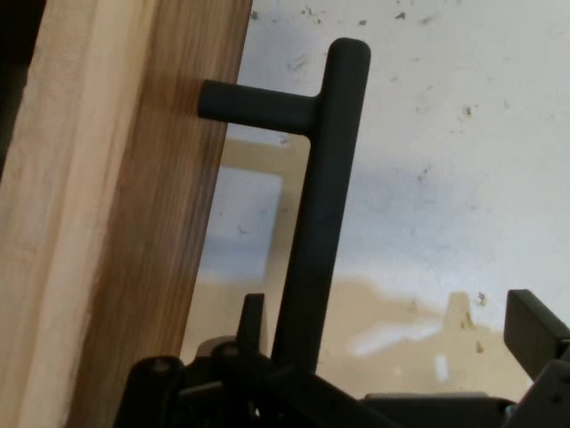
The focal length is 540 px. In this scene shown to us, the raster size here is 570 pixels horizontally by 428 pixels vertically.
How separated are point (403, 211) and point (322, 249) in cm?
8.6

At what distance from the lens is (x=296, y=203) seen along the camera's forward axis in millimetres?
250

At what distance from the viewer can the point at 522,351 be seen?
159 mm

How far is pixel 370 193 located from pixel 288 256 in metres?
0.048

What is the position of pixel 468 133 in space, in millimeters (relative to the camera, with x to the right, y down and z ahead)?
(84, -37, 248)

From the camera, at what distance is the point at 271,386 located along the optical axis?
10.8 centimetres

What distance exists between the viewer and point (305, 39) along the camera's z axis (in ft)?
0.857

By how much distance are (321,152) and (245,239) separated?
0.087 meters

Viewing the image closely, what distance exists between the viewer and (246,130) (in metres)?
0.257

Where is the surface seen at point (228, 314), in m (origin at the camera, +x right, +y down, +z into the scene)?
(-0.026, 0.046, 0.245)

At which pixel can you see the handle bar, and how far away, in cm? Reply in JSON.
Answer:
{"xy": [325, 204], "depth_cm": 17.2}

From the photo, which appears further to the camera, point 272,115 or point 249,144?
point 249,144

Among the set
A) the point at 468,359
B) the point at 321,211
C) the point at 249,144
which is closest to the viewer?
the point at 321,211

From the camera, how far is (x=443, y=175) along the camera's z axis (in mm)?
246

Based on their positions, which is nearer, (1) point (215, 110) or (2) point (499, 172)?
(1) point (215, 110)

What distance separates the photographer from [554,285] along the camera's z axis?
9.27 inches

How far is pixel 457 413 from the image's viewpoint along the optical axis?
0.107m

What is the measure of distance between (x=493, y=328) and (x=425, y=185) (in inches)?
2.70
